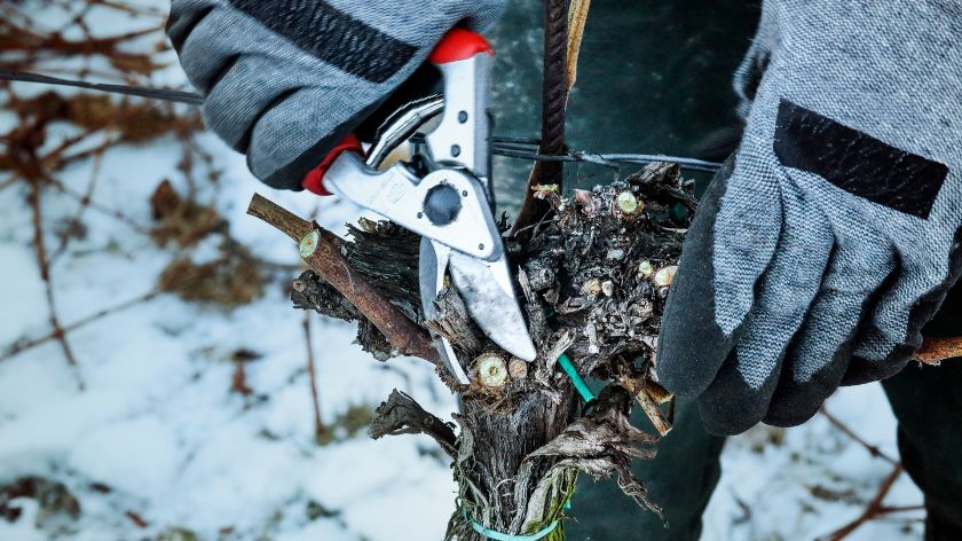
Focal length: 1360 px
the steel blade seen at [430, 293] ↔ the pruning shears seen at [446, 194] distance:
4.4 centimeters
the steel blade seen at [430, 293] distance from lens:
55.4 centimeters
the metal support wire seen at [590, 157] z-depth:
58.4 centimeters
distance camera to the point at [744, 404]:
52.5 centimeters
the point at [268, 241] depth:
102.0 centimeters
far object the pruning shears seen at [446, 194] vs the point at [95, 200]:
the point at [95, 200]
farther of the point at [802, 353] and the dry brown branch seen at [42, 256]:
the dry brown branch seen at [42, 256]
